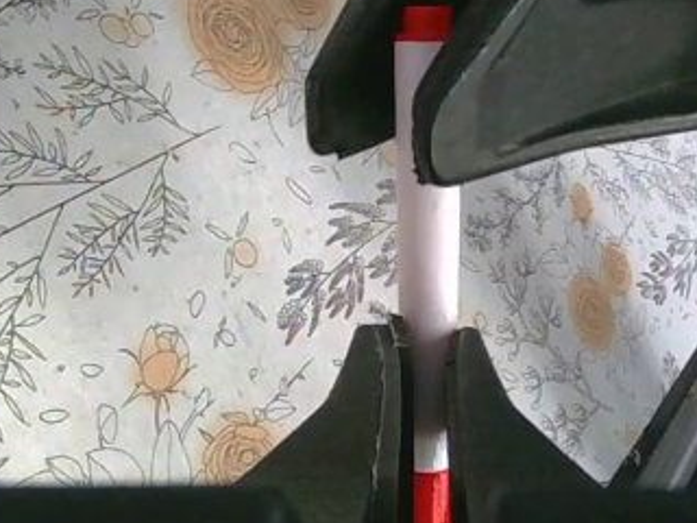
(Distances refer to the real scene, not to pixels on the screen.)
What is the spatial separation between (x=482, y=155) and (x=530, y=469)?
0.052m

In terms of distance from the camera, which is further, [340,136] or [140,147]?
[140,147]

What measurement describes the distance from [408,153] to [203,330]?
159 mm

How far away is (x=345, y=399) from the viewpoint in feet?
0.360

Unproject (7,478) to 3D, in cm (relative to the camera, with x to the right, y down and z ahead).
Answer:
(-7.9, 5.0, 22.9)

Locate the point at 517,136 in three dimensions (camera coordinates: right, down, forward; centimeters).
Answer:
(2.4, -1.8, 13.0)

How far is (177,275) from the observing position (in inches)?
10.89

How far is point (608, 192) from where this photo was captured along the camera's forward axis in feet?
1.583

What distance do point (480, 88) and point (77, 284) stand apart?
161 millimetres

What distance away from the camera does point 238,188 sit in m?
0.302

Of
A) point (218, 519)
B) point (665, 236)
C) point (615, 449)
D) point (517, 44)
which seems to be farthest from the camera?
point (665, 236)

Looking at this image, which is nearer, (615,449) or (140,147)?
(140,147)

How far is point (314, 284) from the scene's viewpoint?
0.314 m

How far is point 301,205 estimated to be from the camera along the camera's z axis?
32.0cm

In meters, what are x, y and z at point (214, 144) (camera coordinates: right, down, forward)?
(-0.041, -0.037, 0.298)

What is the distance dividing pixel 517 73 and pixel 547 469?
2.31 inches

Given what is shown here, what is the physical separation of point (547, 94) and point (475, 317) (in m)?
0.248

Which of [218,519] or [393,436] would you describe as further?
[393,436]

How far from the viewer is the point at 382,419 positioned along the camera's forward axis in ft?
0.336

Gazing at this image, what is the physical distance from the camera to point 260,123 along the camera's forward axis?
31.5 centimetres

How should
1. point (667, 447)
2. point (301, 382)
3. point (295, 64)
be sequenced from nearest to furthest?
1. point (301, 382)
2. point (295, 64)
3. point (667, 447)

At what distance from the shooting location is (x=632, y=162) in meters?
0.512

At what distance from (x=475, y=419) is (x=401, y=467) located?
0.016 m
